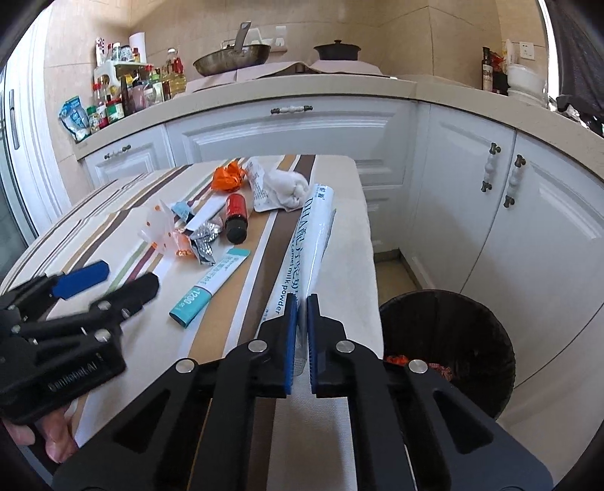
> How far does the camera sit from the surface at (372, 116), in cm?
Looks like 61.9 cm.
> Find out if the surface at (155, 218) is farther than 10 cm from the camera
yes
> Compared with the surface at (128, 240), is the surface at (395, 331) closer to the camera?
no
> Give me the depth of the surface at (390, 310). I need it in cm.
I'd say 35.0 cm.
